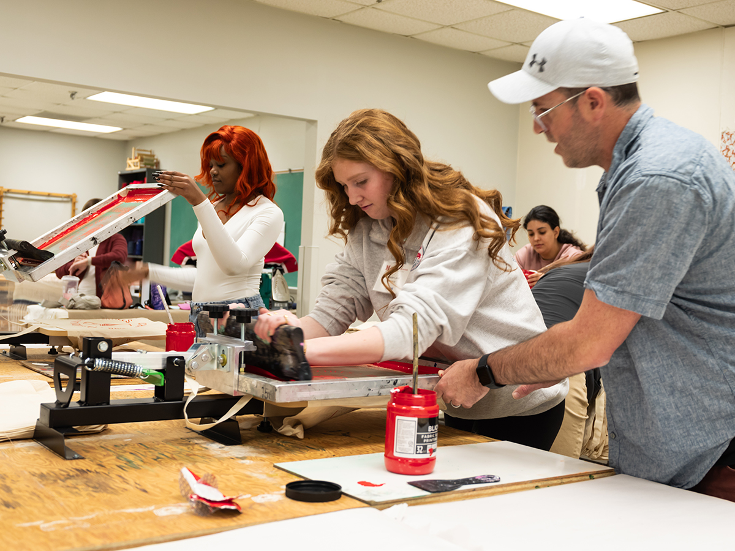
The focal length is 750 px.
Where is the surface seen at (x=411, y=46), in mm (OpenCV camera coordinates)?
(361, -1877, 6131)

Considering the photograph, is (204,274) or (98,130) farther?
(98,130)

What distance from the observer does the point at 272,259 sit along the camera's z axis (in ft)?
11.9

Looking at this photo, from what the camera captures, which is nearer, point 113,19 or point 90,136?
point 113,19

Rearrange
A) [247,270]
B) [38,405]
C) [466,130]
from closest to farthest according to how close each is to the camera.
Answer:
[38,405], [247,270], [466,130]

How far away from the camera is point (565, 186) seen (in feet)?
20.6

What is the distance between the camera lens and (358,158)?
1537 mm

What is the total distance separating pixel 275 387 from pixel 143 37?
4.29 metres

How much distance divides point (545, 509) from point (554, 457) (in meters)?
0.31

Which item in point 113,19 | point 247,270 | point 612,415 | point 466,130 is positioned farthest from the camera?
point 466,130

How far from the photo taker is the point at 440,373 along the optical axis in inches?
57.8

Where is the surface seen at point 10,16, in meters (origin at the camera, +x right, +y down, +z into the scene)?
(-2.12, -1.54, 4.54)

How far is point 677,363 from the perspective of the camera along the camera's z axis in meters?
1.15

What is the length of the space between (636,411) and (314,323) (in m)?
0.81

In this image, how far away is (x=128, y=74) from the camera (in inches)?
193

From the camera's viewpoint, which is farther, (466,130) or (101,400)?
(466,130)

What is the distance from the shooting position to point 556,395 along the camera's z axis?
5.22 feet

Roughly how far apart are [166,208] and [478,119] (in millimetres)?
4943

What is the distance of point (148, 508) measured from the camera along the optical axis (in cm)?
99

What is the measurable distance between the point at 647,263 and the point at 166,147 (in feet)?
30.3

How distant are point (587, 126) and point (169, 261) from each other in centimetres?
882

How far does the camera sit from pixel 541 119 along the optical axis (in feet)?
4.16

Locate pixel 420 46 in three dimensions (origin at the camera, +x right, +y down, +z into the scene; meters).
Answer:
(0.44, -1.89, 6.17)
